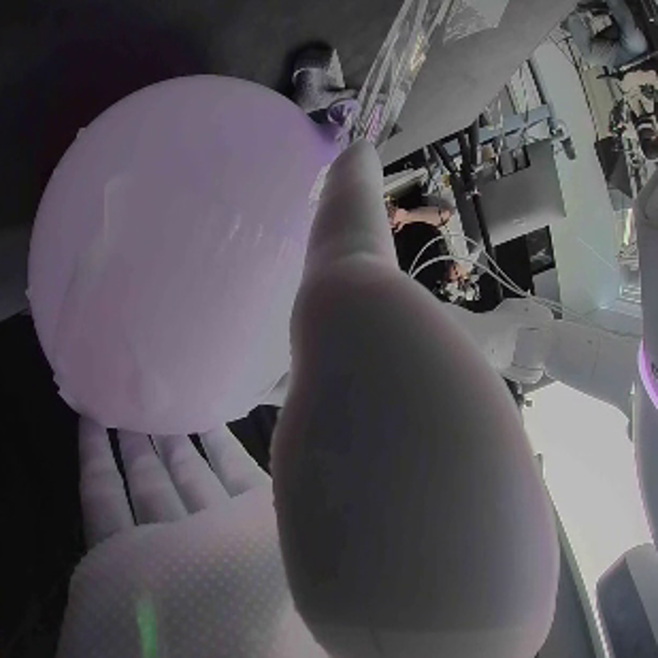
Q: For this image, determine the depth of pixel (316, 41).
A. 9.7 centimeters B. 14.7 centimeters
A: B
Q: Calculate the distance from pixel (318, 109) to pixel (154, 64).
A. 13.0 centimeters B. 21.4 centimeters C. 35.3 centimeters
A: A
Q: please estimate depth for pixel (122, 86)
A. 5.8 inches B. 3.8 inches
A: B
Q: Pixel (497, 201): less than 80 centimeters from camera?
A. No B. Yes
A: A
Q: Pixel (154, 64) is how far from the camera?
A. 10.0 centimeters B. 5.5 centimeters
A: A
